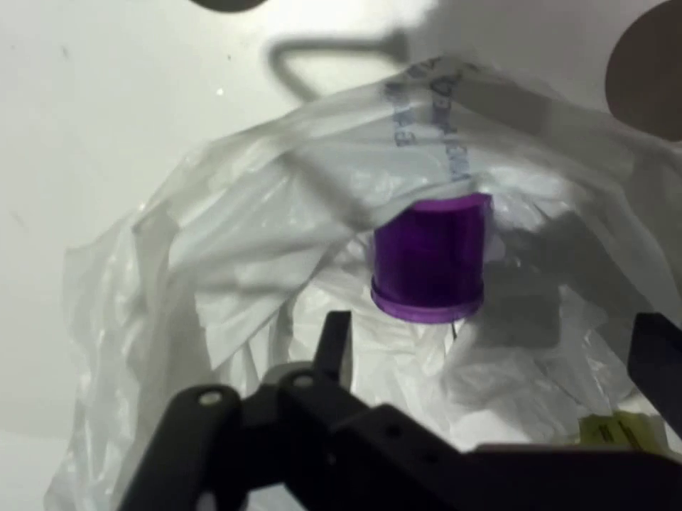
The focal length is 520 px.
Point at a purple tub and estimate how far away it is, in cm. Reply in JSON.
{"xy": [428, 262], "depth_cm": 19.3}
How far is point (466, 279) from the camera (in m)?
0.200
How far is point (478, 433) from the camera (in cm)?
26.7
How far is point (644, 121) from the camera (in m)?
0.205
